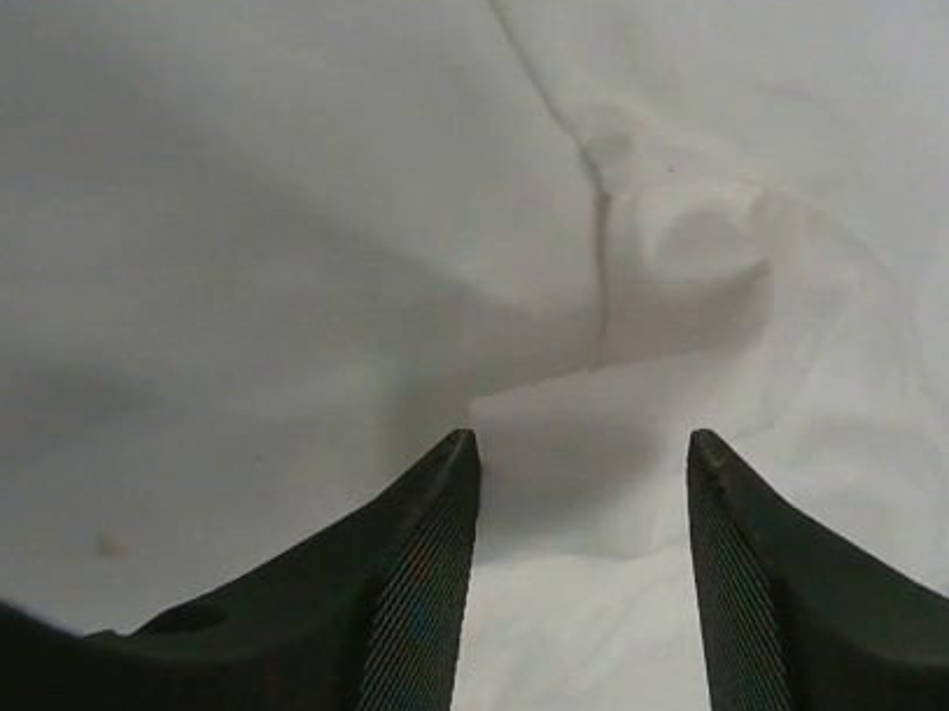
<question>would 0.08 meters of forward travel leave the gripper short of the pucker @ (644,217)
(Y/N)</question>
<answer>N</answer>
